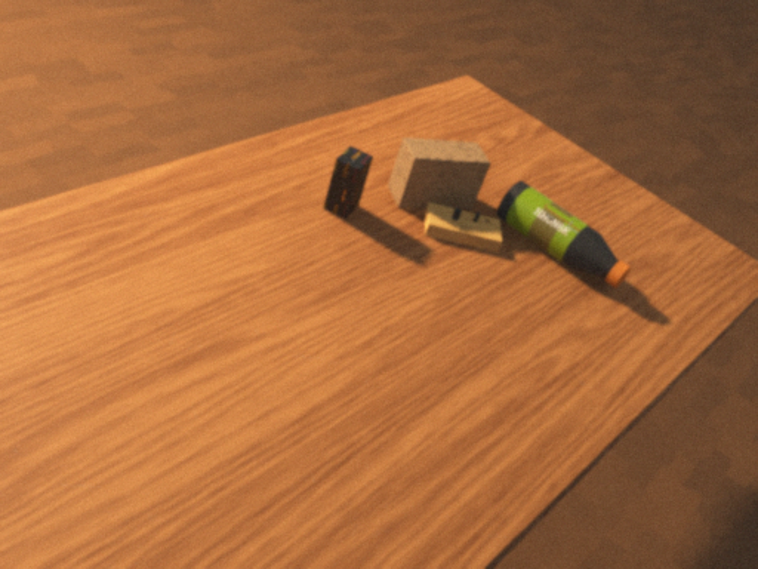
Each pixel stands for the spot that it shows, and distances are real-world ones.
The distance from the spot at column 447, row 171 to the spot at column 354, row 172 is 128 mm.
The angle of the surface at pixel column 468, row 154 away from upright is 88°.
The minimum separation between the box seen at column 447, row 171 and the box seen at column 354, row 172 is 50 mm.
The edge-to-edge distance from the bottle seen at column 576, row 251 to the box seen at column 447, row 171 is 29 mm.
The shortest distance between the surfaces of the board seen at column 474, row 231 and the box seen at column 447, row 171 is 7 mm.
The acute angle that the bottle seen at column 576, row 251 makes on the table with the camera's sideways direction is 43°.
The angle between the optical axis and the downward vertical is 51°.
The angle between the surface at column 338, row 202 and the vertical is 0°.
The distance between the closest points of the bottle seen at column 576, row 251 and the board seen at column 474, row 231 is 10 mm.
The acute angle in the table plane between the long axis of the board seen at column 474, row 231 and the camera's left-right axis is 3°.
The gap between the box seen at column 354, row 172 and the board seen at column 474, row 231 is 81 mm.
